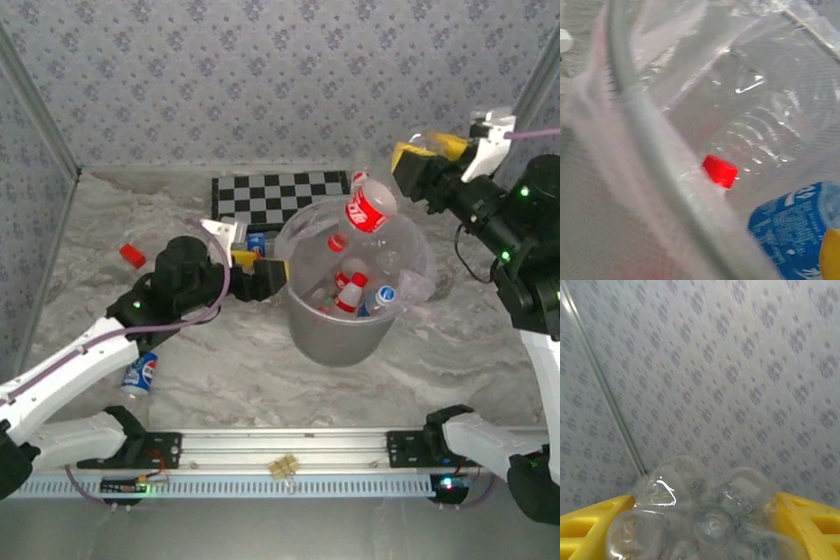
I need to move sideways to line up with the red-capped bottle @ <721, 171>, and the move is two inches right.
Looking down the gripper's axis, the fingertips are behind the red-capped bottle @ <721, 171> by six inches.
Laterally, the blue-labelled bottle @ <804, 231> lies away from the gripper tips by four inches right.
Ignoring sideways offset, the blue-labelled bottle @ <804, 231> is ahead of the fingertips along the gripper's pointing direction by five inches.
